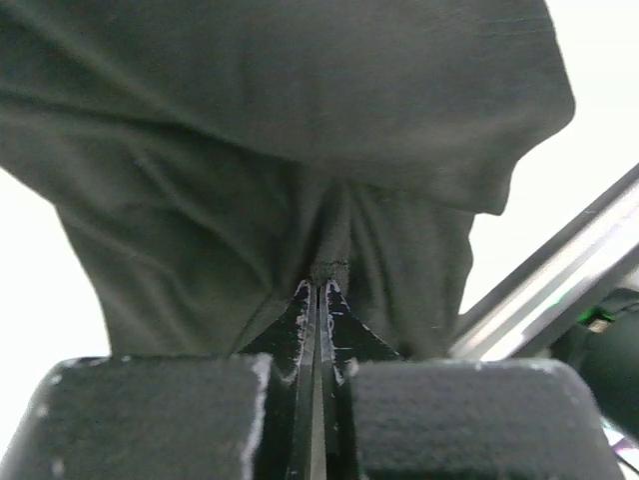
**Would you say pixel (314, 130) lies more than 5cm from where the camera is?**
Yep

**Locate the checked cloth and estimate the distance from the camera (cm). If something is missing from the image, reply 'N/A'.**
N/A

